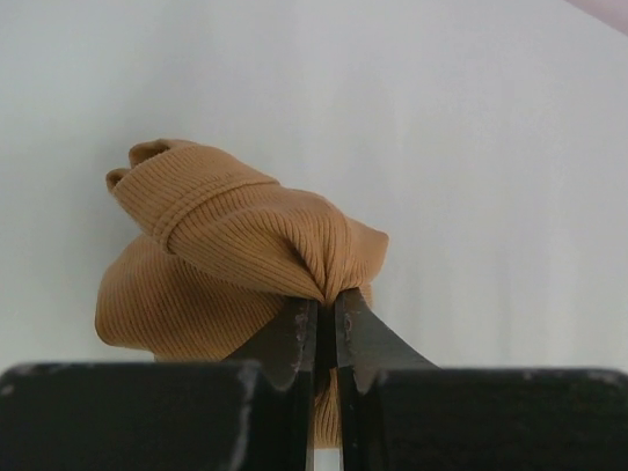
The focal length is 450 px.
In the actual world, pixel x=343, y=255 is how far from pixel x=591, y=177?
Answer: 558 millimetres.
Is pixel x=591, y=177 nearer than 1000 millimetres to the camera or not?
Answer: Yes.
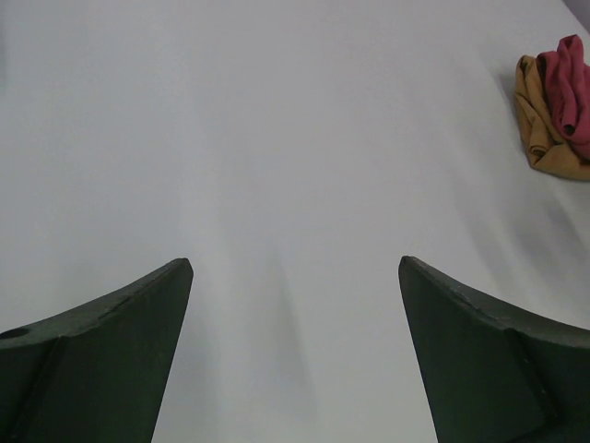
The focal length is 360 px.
In the actual world, pixel x=145, y=199 is how far from pixel x=503, y=234?
Answer: 360 millimetres.
Is pixel x=152, y=414 nearer than 200 millimetres to the camera or not?
Answer: Yes.
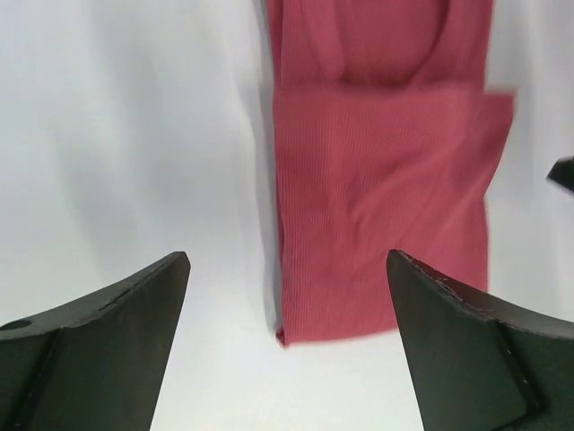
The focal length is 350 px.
In the actual world, pixel x=344, y=293 is how far from pixel x=195, y=241?
Answer: 108 millimetres.
Is pixel x=195, y=241 nearer than 400 millimetres to the camera or not?
Answer: Yes.
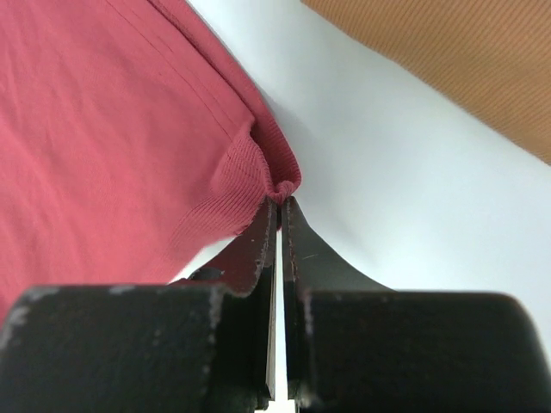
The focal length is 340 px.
In the actual world, pixel x=124, y=125 is how far from pixel x=501, y=101?
Answer: 207 millimetres.
Is pixel x=380, y=324 nearer than 60 millimetres to the camera or not?
Answer: Yes.
